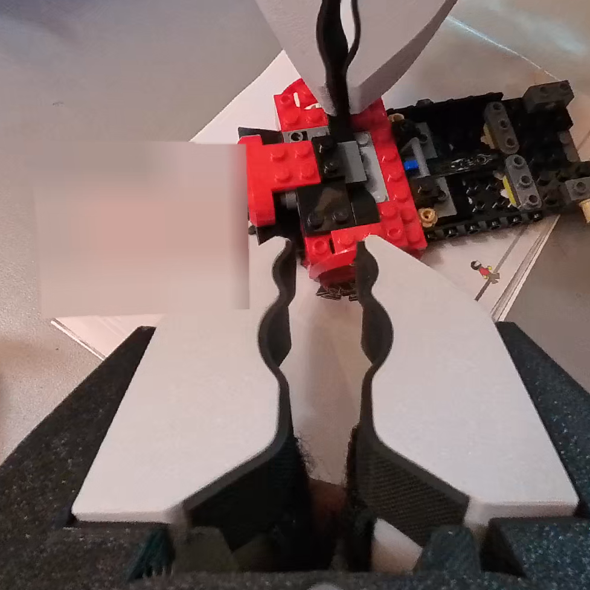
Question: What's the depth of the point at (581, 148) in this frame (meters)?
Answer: About 0.184 m

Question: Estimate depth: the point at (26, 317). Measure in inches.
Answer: About 6.5 in

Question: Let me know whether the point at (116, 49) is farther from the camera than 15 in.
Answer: No

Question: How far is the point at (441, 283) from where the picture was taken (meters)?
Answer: About 0.104 m

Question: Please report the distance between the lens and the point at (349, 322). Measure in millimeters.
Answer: About 165 mm

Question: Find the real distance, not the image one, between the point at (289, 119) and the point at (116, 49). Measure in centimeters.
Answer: About 8.7 cm

